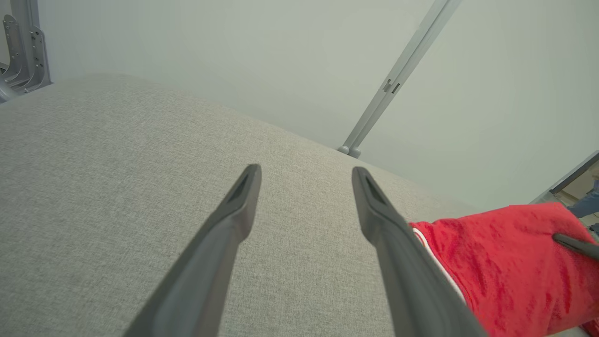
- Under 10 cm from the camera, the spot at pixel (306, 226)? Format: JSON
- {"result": false}
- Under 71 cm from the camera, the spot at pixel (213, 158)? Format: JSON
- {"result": true}
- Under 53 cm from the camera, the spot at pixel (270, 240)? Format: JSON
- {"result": true}
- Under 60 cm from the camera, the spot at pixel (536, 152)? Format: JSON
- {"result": false}
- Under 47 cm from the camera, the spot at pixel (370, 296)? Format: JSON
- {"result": true}
